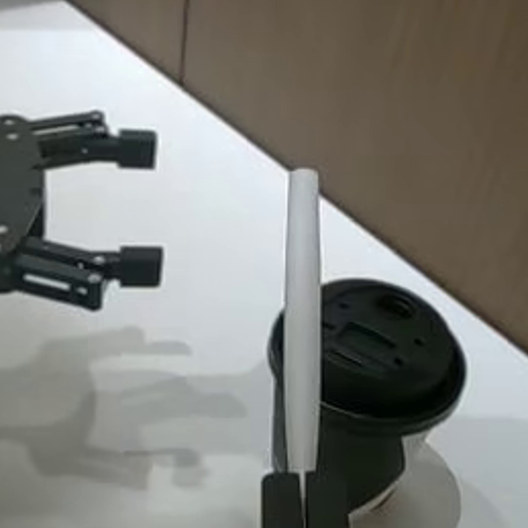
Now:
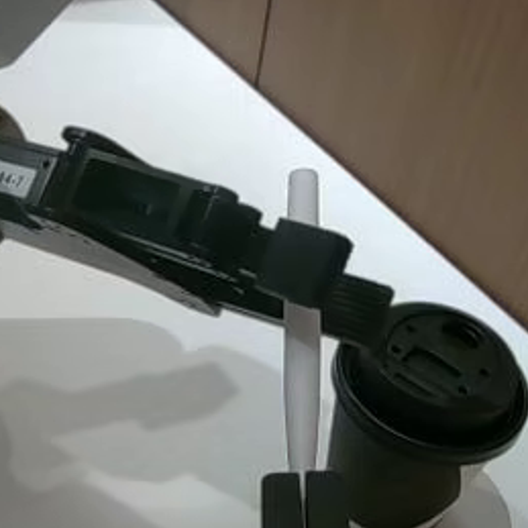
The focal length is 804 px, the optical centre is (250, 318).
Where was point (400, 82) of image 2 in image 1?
[321, 70]
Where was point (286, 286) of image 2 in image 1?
moved
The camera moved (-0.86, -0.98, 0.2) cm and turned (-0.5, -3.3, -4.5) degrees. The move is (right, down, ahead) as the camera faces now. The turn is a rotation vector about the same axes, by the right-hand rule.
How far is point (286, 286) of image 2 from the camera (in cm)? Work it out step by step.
Same point in image 1: it moved, so can't triangulate
Estimated depth ≈ 22.4 cm
